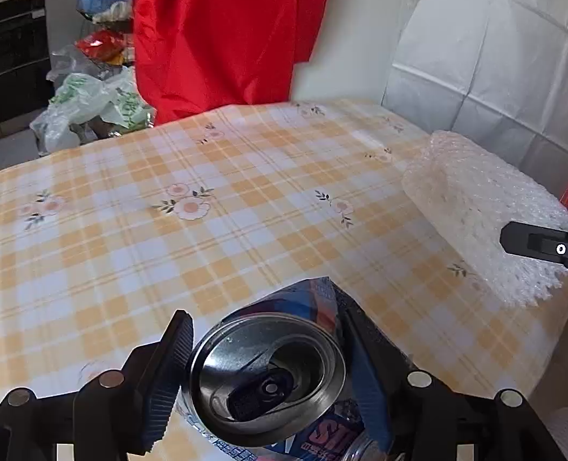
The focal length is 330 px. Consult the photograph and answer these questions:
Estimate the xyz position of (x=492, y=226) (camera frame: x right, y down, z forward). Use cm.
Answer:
(12.5, -0.2, 17.1)

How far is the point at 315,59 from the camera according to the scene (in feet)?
1.920

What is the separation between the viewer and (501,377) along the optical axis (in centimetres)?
25.0

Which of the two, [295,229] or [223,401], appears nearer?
[223,401]

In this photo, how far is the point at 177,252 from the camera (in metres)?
0.308

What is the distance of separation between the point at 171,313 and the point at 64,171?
0.908 feet

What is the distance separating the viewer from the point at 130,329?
240 millimetres

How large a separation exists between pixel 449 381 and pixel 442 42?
0.722 m

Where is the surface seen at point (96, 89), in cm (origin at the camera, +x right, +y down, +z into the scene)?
(-60.9, -46.6, 89.1)

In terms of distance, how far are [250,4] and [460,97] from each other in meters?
0.549

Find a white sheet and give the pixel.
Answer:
(509, 6)

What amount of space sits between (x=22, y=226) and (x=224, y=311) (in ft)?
0.848

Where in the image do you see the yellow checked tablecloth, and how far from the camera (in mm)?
(104, 222), 320 mm

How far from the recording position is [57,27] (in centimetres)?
112.2

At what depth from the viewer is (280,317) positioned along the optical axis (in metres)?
0.107

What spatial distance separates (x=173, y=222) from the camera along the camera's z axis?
1.107 feet

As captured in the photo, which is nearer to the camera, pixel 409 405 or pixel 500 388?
pixel 409 405

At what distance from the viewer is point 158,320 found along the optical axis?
252mm

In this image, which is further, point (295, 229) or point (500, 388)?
point (295, 229)

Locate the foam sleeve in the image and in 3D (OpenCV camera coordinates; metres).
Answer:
(482, 217), at (0.119, -0.008, 0.173)
